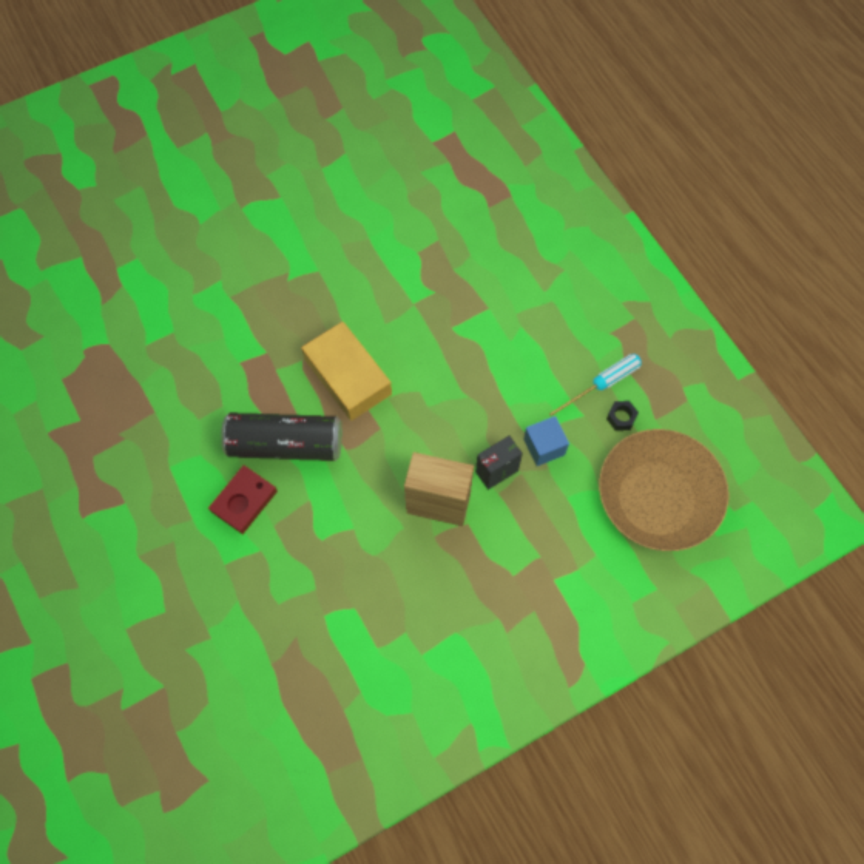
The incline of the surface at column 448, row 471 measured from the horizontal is 0°.
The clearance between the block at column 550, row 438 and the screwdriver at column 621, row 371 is 1.2 cm.
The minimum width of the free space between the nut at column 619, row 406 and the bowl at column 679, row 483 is 2.6 cm.
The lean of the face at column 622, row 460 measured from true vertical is 39°.
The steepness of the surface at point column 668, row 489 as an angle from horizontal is 0°.
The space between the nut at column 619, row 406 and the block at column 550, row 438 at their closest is 6.5 cm.
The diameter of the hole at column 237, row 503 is 2.4 cm.
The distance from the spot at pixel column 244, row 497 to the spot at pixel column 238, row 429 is 8.1 cm.
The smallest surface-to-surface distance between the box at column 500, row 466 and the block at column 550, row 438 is 2.2 cm.
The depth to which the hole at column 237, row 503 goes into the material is 1.0 cm.
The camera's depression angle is 68°.
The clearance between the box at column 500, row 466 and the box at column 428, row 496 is 2.0 cm.
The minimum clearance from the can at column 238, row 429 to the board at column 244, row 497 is 0.8 cm.
